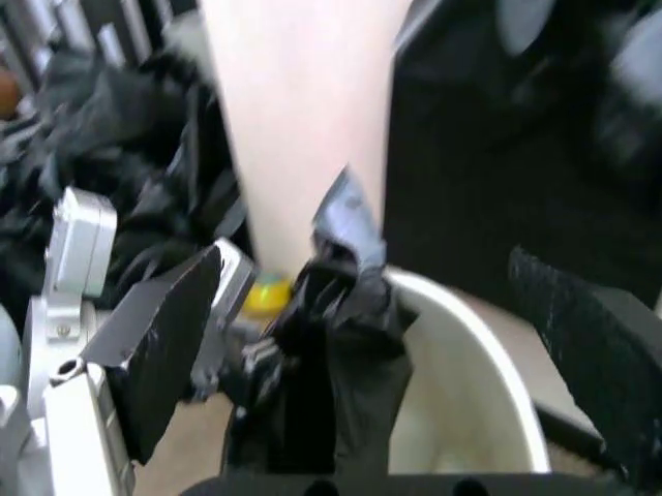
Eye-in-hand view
Prompt: Okay, point 593,271 versus point 171,221: which one's closer to the camera?
Response: point 593,271

Prompt: Tell me the distance between the camera and point 391,248. Roughly is fine.
Response: approximately 54 cm

Prompt: How much distance lies between point 391,248 and point 224,184, point to point? Roughly is fine.
Response: approximately 45 cm

Prompt: Compute the norm of the vector from point 650,54 to point 593,271. Roughly is fine.
Response: approximately 22 cm

